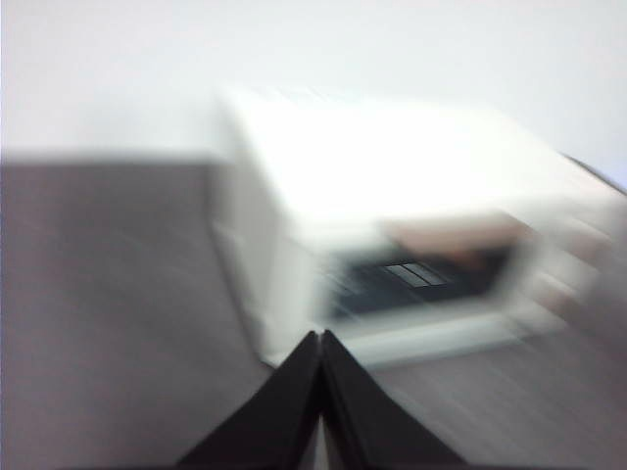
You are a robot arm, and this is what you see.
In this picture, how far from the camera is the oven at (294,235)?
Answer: 0.329 m.
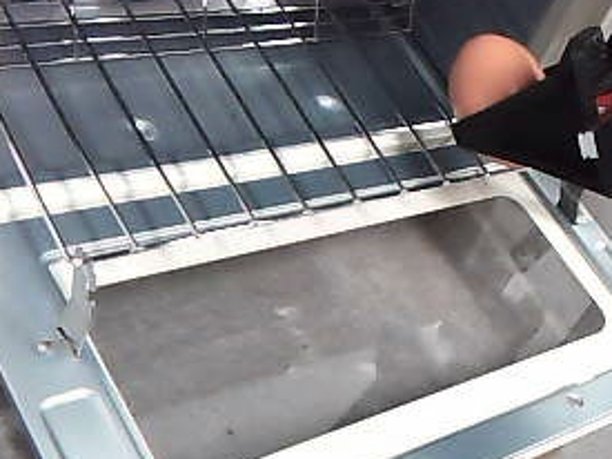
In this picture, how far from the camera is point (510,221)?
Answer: 0.548 m.
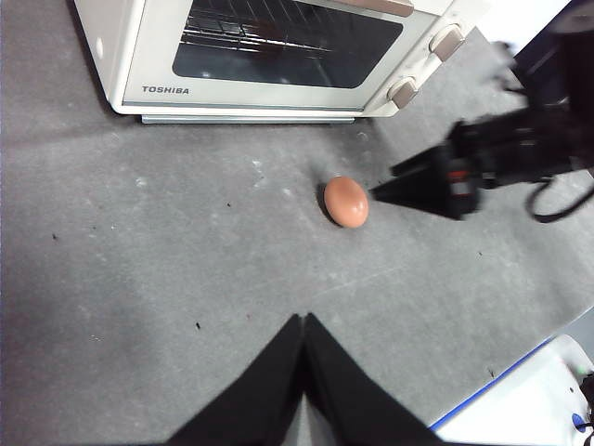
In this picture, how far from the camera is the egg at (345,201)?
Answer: 0.450 m.
